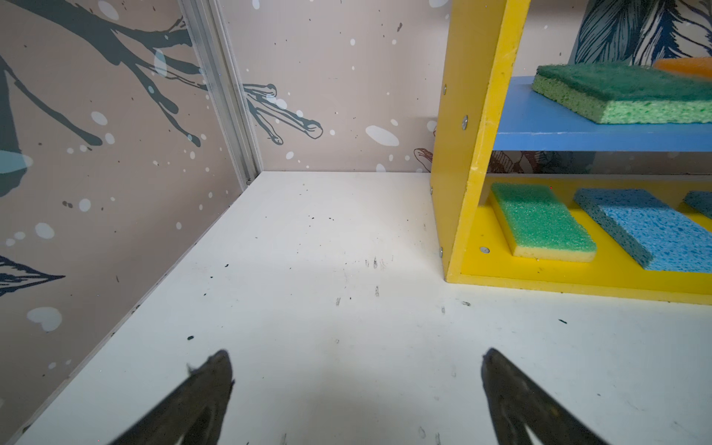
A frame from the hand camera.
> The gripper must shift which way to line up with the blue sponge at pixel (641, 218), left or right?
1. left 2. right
2
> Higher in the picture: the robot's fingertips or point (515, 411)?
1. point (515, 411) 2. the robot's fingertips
2
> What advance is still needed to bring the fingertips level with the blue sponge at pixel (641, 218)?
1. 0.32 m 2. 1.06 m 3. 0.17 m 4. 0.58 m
3
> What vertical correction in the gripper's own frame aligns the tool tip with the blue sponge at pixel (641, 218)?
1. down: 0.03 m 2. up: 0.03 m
1
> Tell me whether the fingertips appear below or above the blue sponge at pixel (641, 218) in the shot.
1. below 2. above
1
